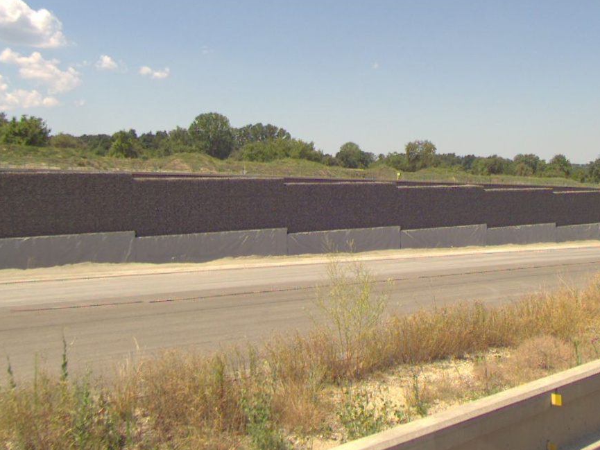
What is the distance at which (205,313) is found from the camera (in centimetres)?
1993

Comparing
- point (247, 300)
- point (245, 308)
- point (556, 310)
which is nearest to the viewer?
point (556, 310)

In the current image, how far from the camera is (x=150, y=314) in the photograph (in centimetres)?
1960

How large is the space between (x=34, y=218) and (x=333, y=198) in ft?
62.2

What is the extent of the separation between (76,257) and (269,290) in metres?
14.3

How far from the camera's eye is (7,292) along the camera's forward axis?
80.2 ft

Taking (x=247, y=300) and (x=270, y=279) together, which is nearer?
(x=247, y=300)

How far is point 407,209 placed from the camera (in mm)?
49587

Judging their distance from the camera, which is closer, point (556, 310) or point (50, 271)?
point (556, 310)

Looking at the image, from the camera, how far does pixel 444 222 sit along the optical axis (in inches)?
2051

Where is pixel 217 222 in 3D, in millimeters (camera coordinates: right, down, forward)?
(-4719, -140, 40137)

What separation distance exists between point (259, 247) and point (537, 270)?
16435 millimetres

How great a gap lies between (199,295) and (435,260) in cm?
1825

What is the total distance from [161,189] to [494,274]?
18.2 meters

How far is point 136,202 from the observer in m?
37.1

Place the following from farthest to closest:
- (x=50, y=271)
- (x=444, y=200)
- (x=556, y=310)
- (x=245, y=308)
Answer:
(x=444, y=200), (x=50, y=271), (x=245, y=308), (x=556, y=310)

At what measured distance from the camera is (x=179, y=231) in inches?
1523

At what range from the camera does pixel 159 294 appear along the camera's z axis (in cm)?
2387

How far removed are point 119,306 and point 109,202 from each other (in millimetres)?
15999

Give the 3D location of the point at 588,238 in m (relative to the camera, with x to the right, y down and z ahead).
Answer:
(24.78, 1.06, 58.41)

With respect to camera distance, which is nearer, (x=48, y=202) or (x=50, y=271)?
(x=50, y=271)

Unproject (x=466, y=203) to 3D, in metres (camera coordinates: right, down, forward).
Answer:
(13.06, -1.62, 53.47)

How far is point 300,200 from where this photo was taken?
43674 mm
